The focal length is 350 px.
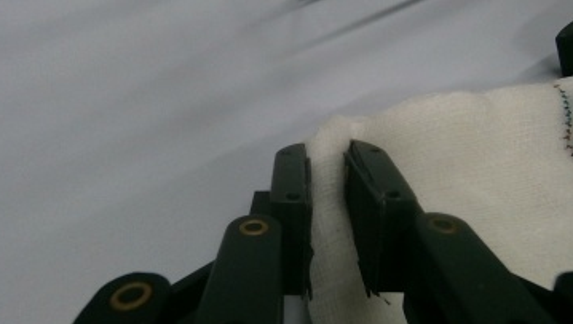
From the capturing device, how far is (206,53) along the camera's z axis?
0.449 ft

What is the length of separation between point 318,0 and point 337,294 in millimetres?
124

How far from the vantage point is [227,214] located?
114 mm

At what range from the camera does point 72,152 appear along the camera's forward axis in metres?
0.118

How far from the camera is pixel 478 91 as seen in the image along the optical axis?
140 millimetres

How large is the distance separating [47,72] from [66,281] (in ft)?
0.253

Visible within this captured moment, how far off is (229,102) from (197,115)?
13 mm

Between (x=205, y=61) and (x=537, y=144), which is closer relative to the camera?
(x=537, y=144)

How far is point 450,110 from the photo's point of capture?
9.7 centimetres

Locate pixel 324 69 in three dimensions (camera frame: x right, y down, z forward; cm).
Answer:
(1.5, -3.7, 13.8)

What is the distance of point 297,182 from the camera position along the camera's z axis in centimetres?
7.9

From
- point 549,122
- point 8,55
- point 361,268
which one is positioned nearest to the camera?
point 361,268

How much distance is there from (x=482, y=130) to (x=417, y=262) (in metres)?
0.055

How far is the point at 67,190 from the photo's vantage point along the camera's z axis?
0.113 meters

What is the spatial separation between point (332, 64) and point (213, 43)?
49mm

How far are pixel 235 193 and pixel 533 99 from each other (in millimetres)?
98

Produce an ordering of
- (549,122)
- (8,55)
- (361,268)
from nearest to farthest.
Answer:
(361,268) < (549,122) < (8,55)

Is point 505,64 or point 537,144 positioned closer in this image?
point 537,144

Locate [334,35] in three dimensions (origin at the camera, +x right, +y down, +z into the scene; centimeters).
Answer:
(2.0, -5.4, 14.5)

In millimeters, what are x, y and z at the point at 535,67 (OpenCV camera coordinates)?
(109, -41, 147)

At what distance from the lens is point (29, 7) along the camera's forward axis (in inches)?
5.46

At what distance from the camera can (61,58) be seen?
5.17 inches

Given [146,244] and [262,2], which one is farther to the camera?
[262,2]
